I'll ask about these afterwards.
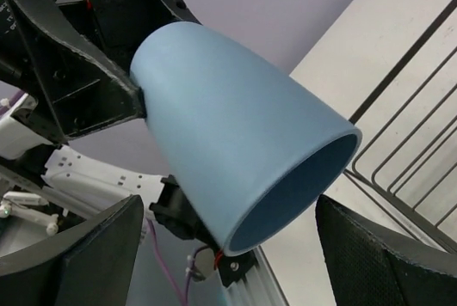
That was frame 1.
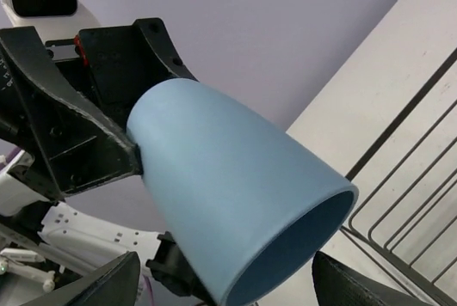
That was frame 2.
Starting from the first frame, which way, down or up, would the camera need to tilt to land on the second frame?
Up
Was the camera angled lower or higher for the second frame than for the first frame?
Higher
